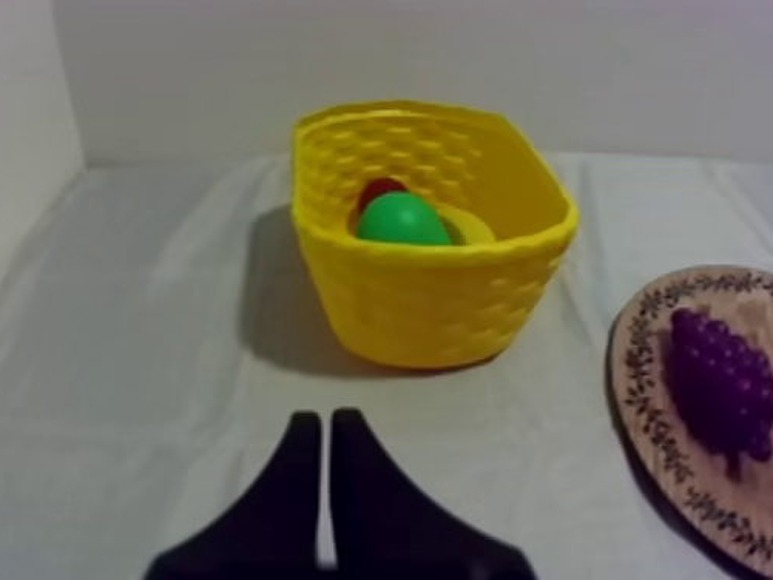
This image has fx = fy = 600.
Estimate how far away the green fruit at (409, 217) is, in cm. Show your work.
Real size ≈ 6.2 cm
Endpoints: (363, 214), (439, 220)
Apparent size = √((439 - 363)² + (220 - 214)²) = 76 px
Distance from the camera = focal length × real size / apparent size = 600 × 6.2 / 76 = 48.9 cm
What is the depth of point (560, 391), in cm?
39.3
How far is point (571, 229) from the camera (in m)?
0.355
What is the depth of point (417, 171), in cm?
54.9
